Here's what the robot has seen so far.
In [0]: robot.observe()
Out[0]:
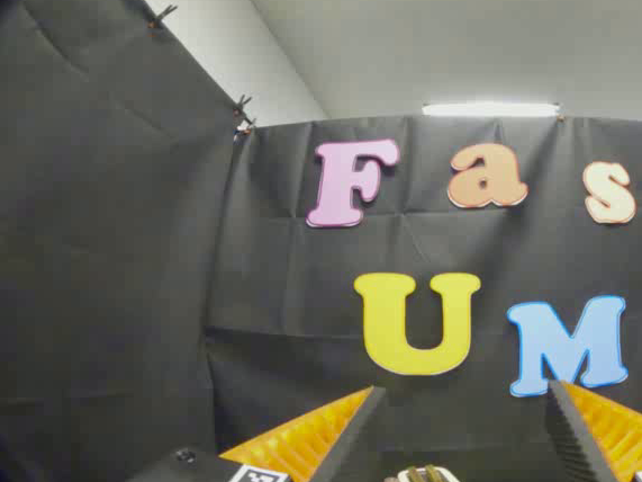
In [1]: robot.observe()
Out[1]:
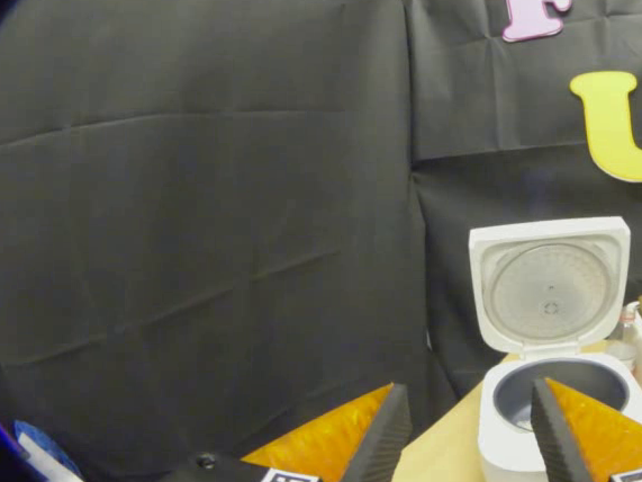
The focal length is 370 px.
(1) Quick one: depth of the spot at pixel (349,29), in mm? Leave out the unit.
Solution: 972
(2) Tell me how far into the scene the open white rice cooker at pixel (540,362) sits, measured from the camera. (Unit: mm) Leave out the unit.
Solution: 505
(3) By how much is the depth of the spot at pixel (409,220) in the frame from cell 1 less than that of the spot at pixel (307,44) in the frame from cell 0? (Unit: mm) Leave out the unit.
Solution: 1612
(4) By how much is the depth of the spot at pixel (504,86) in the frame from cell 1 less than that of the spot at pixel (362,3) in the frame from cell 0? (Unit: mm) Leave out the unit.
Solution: 1319
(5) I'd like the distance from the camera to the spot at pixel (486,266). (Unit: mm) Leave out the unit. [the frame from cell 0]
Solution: 980
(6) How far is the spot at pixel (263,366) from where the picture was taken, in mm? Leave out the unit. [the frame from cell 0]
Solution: 1117
